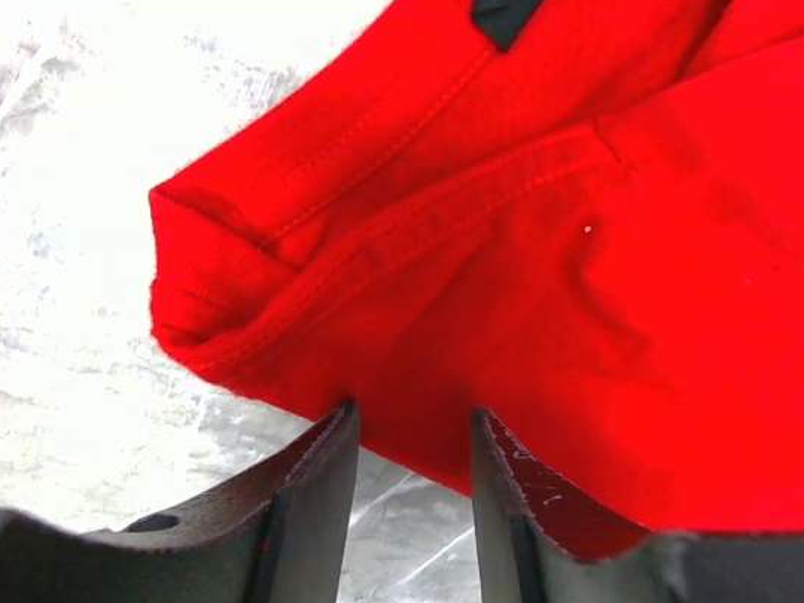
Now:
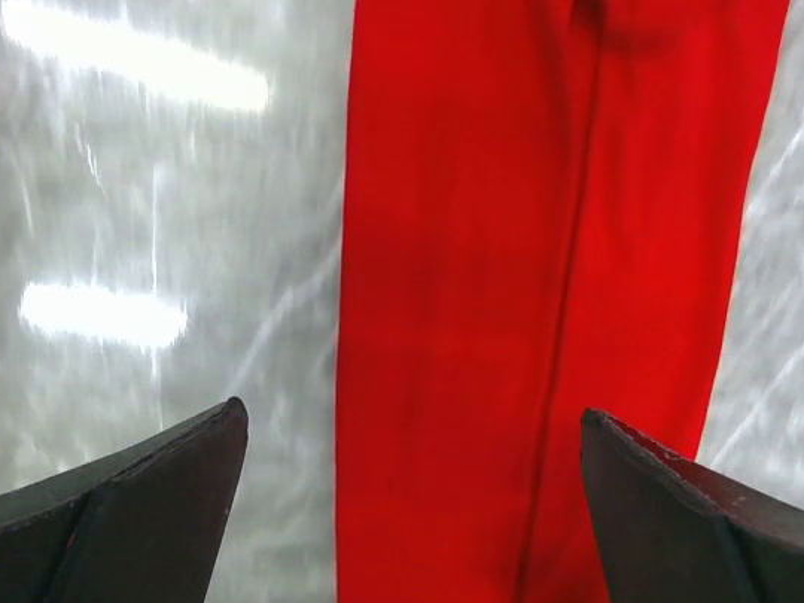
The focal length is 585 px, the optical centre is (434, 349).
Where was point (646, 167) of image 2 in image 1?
out of view
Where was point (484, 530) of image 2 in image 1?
out of view
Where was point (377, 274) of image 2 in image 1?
hidden
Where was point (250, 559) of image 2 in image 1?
out of view
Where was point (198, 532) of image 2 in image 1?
on the gripper
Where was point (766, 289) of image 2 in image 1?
out of view
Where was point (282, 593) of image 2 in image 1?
out of view
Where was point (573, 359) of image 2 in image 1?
out of view
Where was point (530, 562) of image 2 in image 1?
out of view
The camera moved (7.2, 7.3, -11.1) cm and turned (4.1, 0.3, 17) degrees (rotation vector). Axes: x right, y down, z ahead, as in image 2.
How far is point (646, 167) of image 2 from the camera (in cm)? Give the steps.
Same point in image 1: out of view, so can't triangulate
Depth by eye ≈ 29.6 cm
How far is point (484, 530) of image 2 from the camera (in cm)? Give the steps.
Same point in image 1: out of view, so can't triangulate
Depth by eye ≈ 34.0 cm
